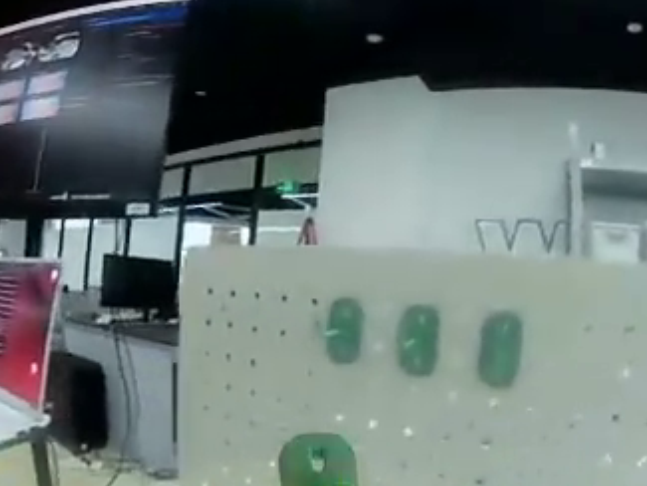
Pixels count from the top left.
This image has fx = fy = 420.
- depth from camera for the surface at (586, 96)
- 2.344 m
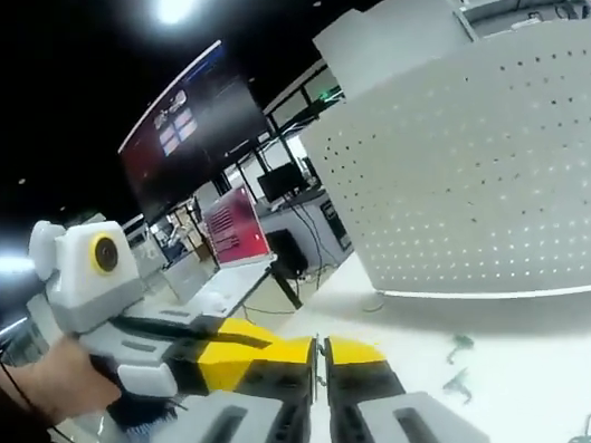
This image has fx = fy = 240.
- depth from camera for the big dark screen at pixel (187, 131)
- 0.616 m
